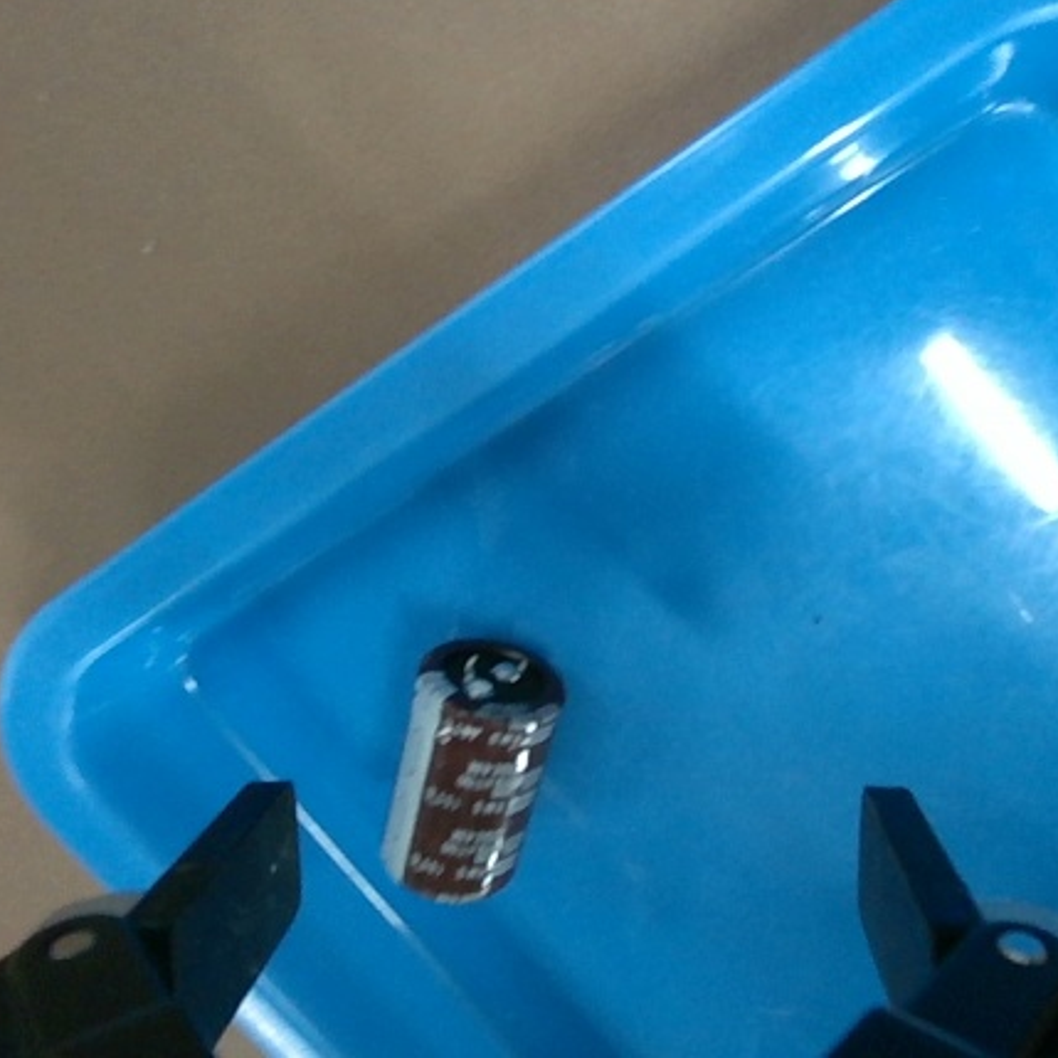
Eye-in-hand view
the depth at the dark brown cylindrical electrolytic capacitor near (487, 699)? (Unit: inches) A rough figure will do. Around 7 in.
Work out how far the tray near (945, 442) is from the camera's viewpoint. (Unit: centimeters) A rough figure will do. Around 19 cm.
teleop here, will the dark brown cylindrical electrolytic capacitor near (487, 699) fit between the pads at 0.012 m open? No.
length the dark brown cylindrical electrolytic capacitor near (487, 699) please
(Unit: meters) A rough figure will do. Around 0.05 m.
